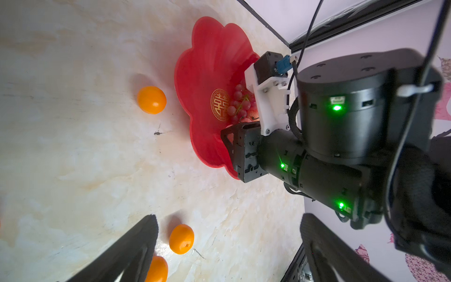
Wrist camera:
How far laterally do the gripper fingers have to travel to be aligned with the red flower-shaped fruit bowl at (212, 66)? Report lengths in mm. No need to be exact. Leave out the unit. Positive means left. 25
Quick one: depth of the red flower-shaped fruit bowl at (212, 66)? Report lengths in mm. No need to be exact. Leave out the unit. 296
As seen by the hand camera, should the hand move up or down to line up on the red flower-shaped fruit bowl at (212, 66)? up
